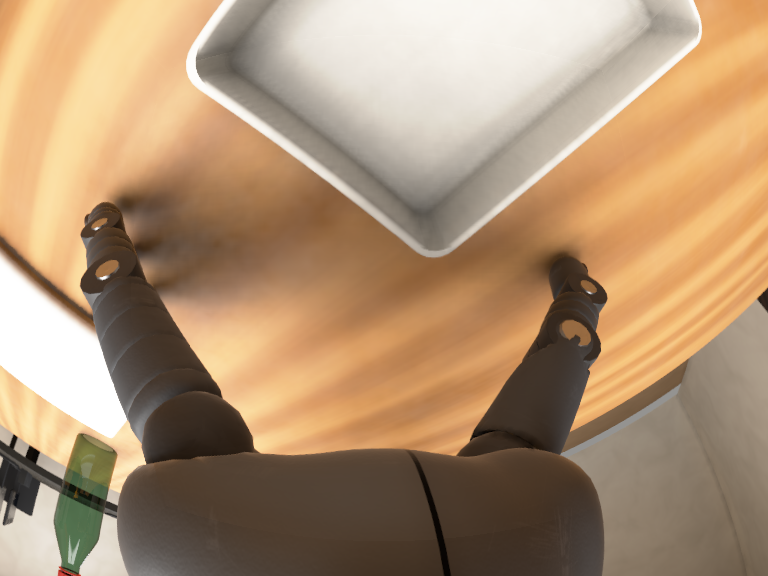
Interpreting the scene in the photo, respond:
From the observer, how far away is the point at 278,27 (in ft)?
0.224

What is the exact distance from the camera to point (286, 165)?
0.101 metres

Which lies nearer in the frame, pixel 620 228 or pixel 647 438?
pixel 620 228

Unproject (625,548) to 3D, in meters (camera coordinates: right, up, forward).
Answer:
(2.697, -2.909, 2.009)

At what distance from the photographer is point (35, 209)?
0.290 ft

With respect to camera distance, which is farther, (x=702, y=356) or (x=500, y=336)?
(x=702, y=356)

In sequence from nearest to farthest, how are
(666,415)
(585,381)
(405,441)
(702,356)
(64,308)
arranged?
1. (585,381)
2. (64,308)
3. (405,441)
4. (702,356)
5. (666,415)

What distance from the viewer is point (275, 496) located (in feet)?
0.095

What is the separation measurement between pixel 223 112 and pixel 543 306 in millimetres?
169

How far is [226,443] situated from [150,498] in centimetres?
1.5

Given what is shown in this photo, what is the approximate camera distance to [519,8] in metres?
0.066

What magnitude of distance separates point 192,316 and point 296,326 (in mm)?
55

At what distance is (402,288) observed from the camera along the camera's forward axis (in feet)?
0.464

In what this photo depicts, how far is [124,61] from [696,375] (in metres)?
3.660

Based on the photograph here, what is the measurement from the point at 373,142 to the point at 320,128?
18 millimetres

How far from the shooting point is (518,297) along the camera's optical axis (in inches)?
5.96

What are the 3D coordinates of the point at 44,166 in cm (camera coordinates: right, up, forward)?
(-15.1, 5.4, 7.8)

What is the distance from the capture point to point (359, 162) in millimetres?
97

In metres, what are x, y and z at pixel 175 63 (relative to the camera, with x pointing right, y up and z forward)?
(-0.067, 0.072, 0.071)

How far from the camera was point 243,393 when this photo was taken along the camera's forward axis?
191 mm

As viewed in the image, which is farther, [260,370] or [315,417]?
[315,417]

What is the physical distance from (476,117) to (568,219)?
6.5cm

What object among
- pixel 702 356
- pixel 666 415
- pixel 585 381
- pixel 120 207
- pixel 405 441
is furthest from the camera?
pixel 666 415
